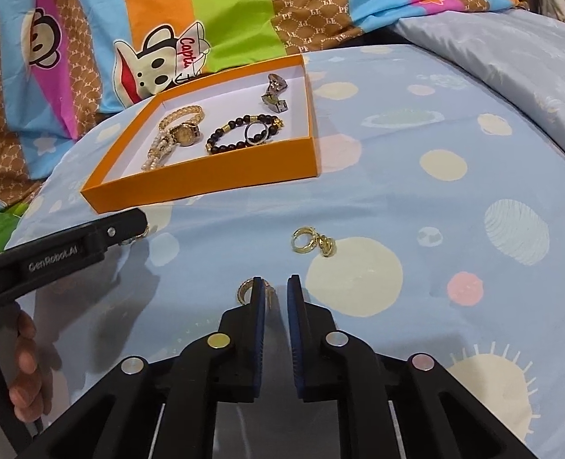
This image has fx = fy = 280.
What's the depth to the surface at (x=341, y=225)? [m]
Answer: 0.155
distance camera the surface at (x=218, y=417)
[m]
Answer: 0.103
how far apart the surface at (x=75, y=63) and the surface at (x=388, y=238)
[m]
Answer: 0.742
What is the depth value of the surface at (x=286, y=321)? [m]
Answer: 0.127
If you measured from the camera, how much farther would the surface at (x=140, y=246) be than the surface at (x=388, y=238)? [m]
Answer: 0.043
How much more remote from the camera is the surface at (x=75, y=63) than the surface at (x=239, y=121)? [m]
Answer: 0.184
I want to know how far the surface at (x=286, y=321) is from the surface at (x=140, y=246). [m]
Answer: 0.124
